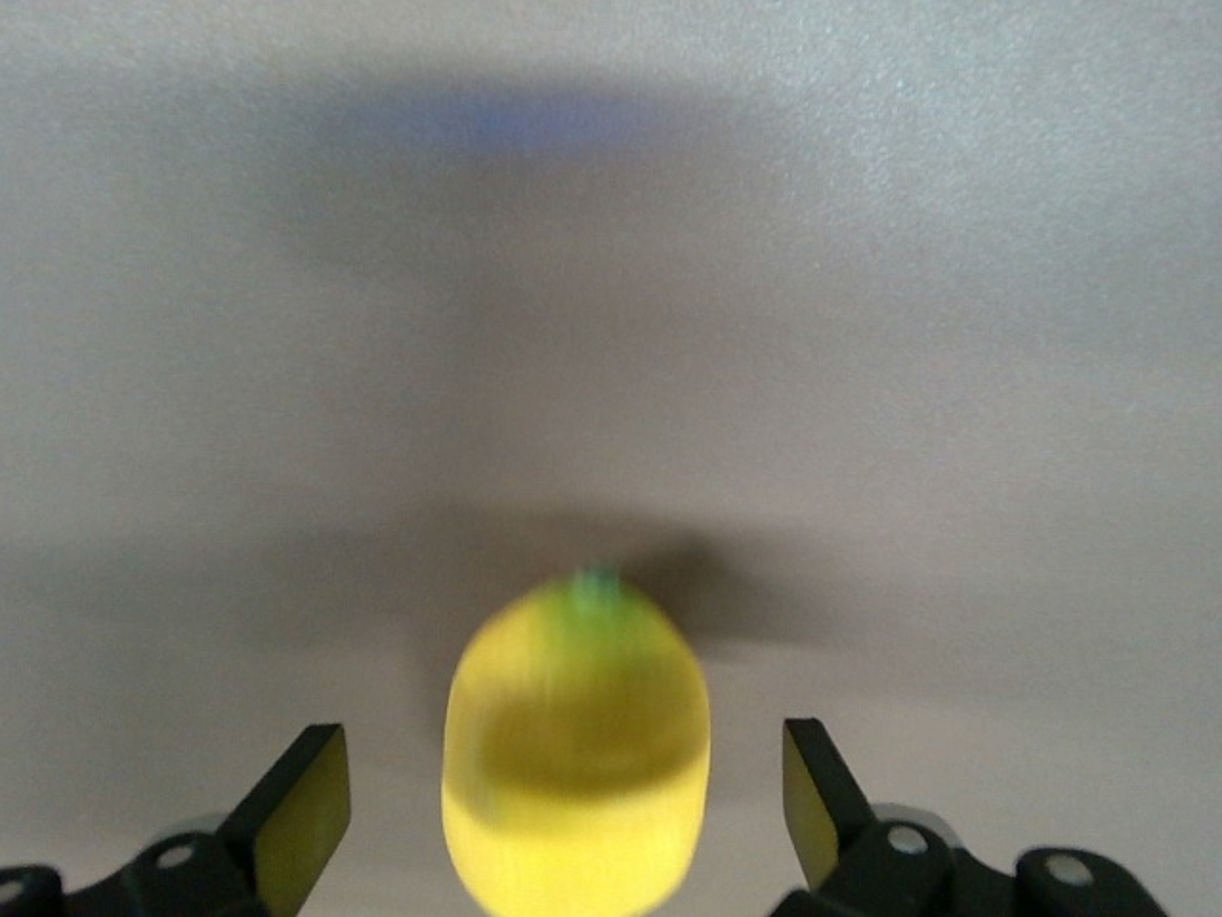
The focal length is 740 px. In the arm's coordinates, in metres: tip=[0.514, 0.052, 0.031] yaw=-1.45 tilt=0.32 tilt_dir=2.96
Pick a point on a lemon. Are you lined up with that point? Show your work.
Lemon: pixel (575, 749)
Spot straight below the gripper: (567, 730)
Offset right in the picture: about 0.005 m
Offset up in the picture: about 0.016 m, after correcting for the viewing angle (in raw pixels, the point is below the landing spot)
Picture right, in the arm's axes = (cos(yaw), sin(yaw)) = (cos(-1.45), sin(-1.45)) = (0.121, -0.993)
Picture up, in the arm's axes = (-sin(yaw), cos(yaw)) = (0.993, 0.121)
Move = offset right * picture right + offset up * picture up = 0.005 * (0.121, -0.993) + 0.016 * (0.993, 0.121) = (0.016, -0.003) m
Goal = tip + move = (0.514, 0.052) + (0.016, -0.003) = (0.530, 0.049) m
Length of the move = sqrt(0.016^2 + (-0.003)^2) = 0.016 m
Lined up (within 0.02 m)? 0.016 < 0.02, so yes
